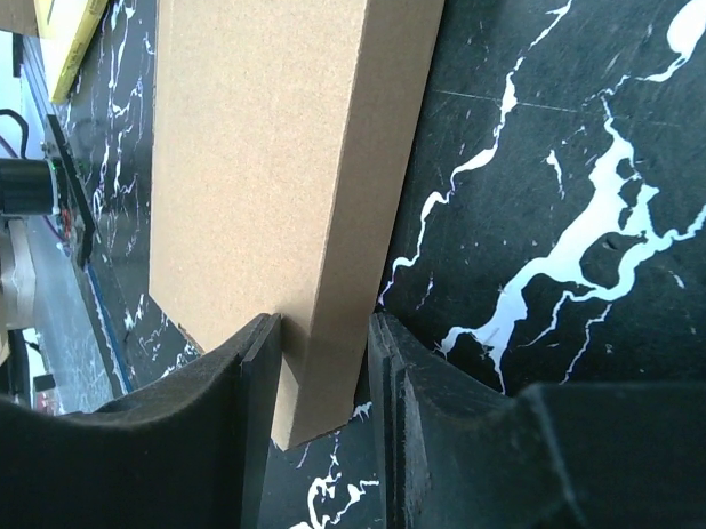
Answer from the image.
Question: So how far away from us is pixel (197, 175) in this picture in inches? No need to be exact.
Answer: Roughly 7 inches.

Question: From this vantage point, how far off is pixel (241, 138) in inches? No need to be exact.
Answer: Roughly 6 inches.

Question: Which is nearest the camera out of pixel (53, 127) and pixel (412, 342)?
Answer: Pixel (412, 342).

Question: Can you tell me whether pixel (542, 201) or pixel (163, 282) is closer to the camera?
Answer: Pixel (542, 201).

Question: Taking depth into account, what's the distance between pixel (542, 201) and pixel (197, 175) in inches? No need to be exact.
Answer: Roughly 5 inches.

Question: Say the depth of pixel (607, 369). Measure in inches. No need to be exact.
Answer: Roughly 4 inches.

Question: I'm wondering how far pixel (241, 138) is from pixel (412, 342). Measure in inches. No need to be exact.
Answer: Roughly 4 inches.

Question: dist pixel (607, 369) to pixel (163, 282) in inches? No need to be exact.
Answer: Roughly 8 inches.

